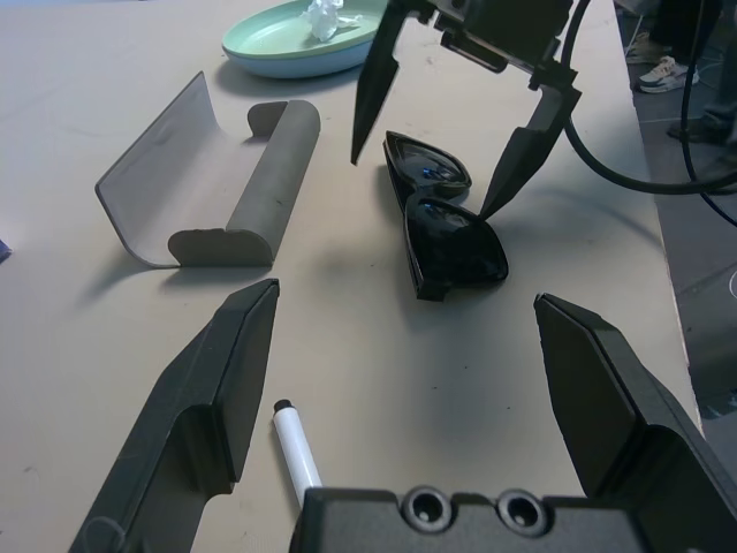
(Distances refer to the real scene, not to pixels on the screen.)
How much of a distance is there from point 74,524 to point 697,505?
190 millimetres

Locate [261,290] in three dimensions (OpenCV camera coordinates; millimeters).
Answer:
(-26, 3, 114)

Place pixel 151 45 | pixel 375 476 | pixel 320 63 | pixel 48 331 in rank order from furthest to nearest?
pixel 151 45 > pixel 320 63 > pixel 48 331 > pixel 375 476

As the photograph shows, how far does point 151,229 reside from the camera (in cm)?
26.9

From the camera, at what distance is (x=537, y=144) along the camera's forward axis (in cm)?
23.3

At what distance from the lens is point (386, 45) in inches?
8.73

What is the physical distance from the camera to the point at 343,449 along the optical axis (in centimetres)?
17.1

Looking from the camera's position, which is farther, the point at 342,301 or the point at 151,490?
the point at 342,301

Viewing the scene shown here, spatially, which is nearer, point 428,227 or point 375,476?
point 375,476

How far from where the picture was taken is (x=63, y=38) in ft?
2.052

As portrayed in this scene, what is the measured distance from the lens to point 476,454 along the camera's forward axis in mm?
164

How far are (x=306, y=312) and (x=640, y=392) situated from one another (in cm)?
16.0

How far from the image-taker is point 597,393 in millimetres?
91

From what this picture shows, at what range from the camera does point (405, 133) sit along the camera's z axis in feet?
1.094

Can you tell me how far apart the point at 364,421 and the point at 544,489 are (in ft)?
0.224

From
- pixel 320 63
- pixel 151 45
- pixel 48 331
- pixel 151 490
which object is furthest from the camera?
pixel 151 45

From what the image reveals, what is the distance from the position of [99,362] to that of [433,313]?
160 millimetres

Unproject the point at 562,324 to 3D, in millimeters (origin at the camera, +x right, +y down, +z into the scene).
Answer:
(48, 11, 109)

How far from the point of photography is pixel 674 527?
0.239 feet

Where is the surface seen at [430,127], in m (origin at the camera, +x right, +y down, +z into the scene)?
(0.048, -0.112, 0.336)

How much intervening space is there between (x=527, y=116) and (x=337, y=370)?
245mm

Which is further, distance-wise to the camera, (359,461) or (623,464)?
(359,461)

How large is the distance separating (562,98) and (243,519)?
0.234m
